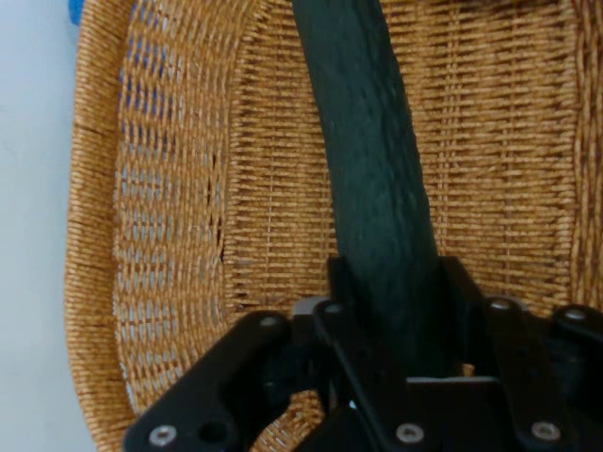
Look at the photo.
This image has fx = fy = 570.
which is deeper the cucumber at pixel (377,180) or pixel (46,211)
pixel (46,211)
Say the depth of pixel (42,70). Answer in mm. Number only.
399
The cucumber at pixel (377,180) from pixel (46,211), distance (mm)? Number only.
288
I'm wondering how far pixel (49,146) is from pixel (42,70). Answer in mm. Number only.
55
Tell me if pixel (307,342) is farther away than pixel (369,97).
no
From where this photo was taken, how far away is pixel (34,426) (mm)? Number only.
369
I'd like the distance from the camera to pixel (49,146). Answer in mm. Number only.
391
how far away is pixel (306,362) from the camera in this shot
Answer in mm. Number only.
145
